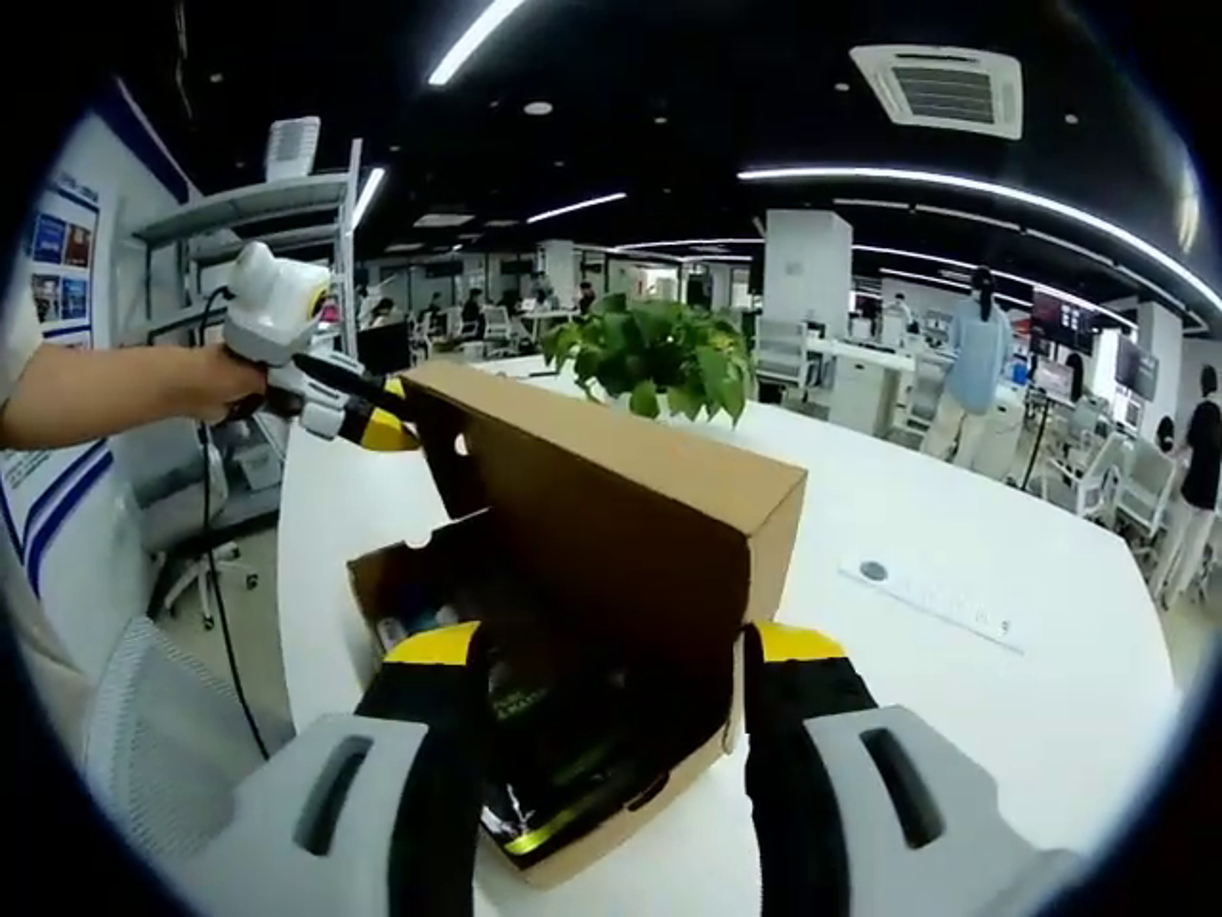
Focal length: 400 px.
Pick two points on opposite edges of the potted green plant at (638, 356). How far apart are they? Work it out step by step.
True size: about 36.9 cm
Edge pixels: (542, 344), (751, 371)
Size in pixels = sqrt((751 - 542)^2 + (371 - 344)^2) = 211 px
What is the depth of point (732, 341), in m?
0.66
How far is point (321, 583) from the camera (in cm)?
37.2
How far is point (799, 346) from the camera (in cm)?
301.2
